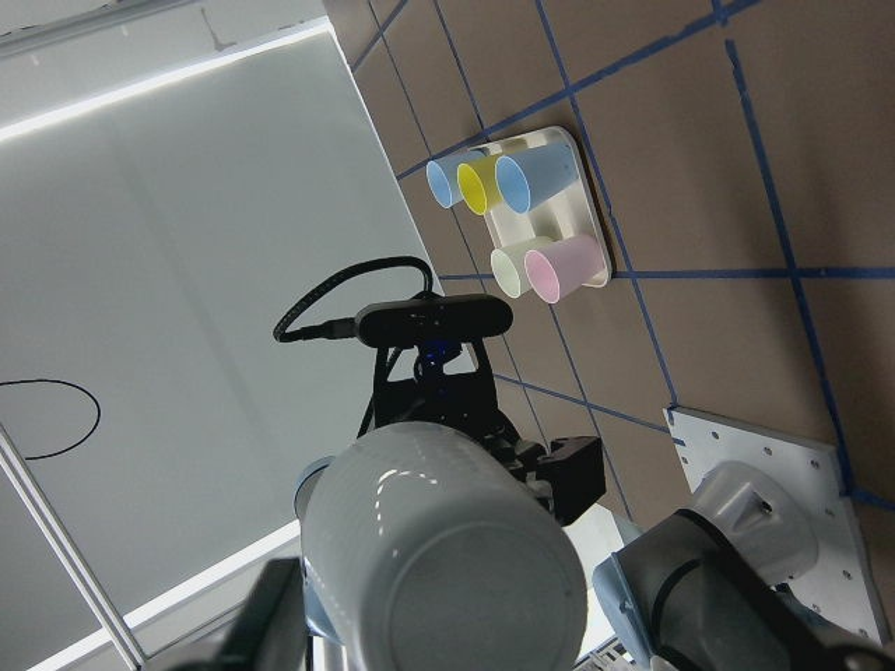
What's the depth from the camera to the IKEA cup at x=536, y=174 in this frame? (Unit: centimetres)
About 78.2 cm
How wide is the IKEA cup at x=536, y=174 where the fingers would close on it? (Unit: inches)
About 2.6 in
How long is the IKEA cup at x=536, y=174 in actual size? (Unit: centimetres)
About 9.8 cm
